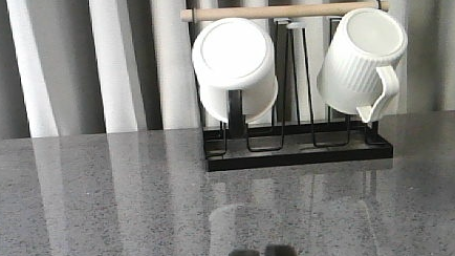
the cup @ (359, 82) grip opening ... 0.082m.
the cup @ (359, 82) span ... 0.117m.
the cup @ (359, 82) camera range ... 0.556m.
